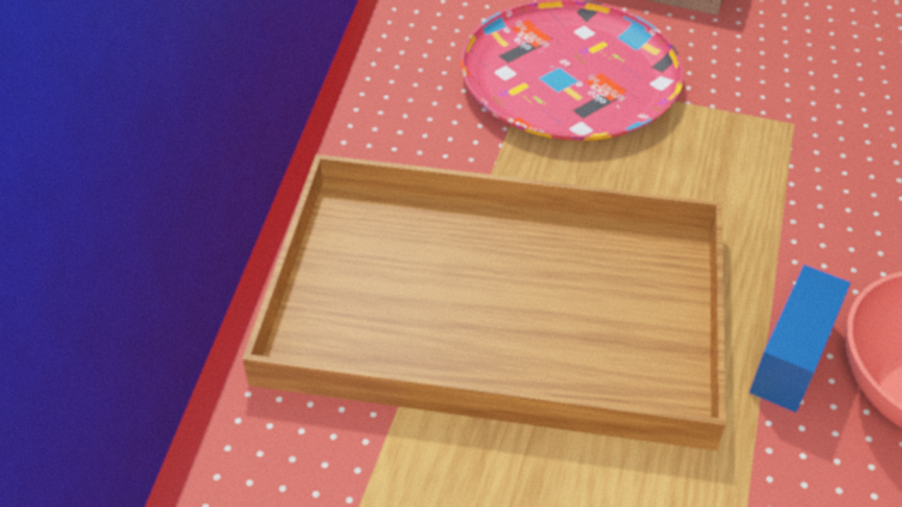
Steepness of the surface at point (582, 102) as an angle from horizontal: 0°
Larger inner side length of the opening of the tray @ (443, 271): 30.0 cm
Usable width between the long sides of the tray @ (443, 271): 19.0 cm
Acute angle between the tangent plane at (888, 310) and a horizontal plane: 55°
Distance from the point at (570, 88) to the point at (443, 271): 23.7 cm
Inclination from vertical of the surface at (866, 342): 42°
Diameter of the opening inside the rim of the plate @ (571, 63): 18.6 cm
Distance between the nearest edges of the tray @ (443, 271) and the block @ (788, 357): 2.2 cm
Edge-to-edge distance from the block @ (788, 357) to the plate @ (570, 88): 19.5 cm
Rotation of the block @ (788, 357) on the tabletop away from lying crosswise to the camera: 61°
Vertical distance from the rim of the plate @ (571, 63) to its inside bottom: 1.3 cm
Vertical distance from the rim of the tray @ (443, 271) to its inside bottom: 2.6 cm
